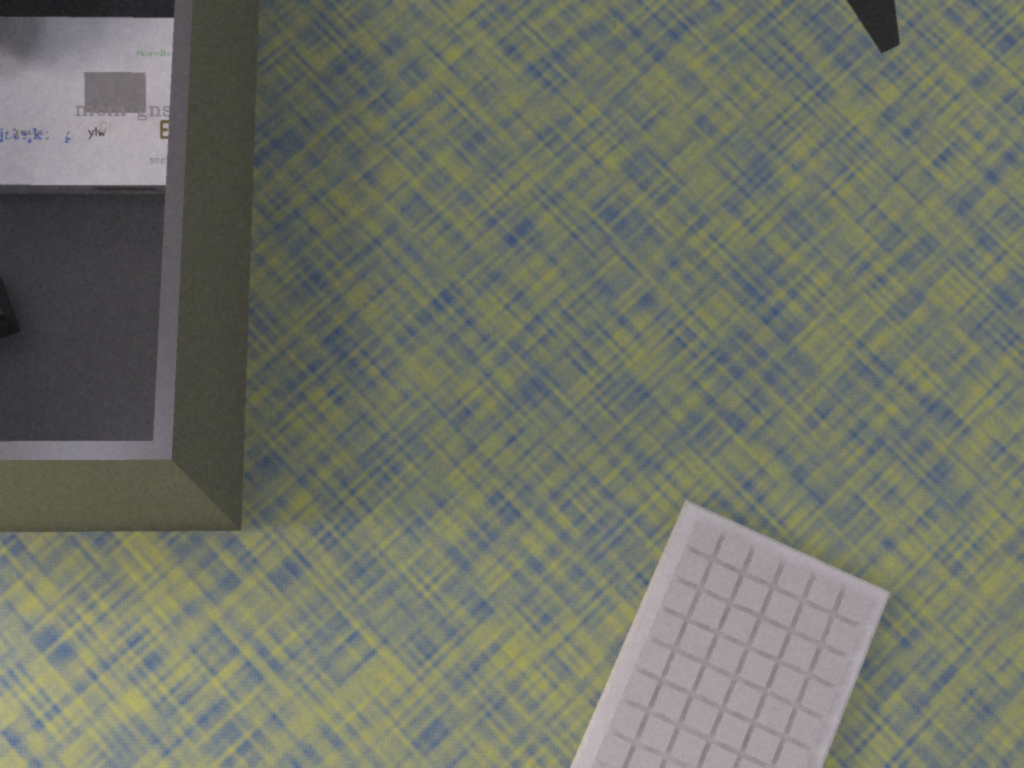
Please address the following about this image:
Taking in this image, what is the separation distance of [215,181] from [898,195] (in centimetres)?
43.2

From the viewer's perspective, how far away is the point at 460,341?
2.984 feet

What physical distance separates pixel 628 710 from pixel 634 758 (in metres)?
0.027

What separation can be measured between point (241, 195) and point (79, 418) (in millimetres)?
165

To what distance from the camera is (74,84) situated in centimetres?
85.7

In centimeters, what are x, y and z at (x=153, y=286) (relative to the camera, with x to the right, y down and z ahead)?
(-21.9, -6.0, 90.8)

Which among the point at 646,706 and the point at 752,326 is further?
the point at 752,326

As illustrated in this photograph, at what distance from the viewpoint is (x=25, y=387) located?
89.0cm

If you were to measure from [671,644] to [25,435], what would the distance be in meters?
0.400

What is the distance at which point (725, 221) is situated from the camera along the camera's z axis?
93.5 centimetres

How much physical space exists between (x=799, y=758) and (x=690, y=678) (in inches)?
2.96

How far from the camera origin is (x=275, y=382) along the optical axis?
2.950 ft

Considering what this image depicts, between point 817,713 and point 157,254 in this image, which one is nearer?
point 817,713

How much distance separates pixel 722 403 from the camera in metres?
0.906

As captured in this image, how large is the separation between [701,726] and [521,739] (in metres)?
0.103

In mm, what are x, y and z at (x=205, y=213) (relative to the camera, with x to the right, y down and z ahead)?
(-156, -87, 754)

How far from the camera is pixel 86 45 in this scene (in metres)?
0.856

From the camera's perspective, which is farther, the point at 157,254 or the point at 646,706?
the point at 157,254

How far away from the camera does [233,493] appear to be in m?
0.847

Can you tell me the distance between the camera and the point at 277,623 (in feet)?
2.837

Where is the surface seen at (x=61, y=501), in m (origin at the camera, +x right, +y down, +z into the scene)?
(-0.233, 0.061, 0.769)
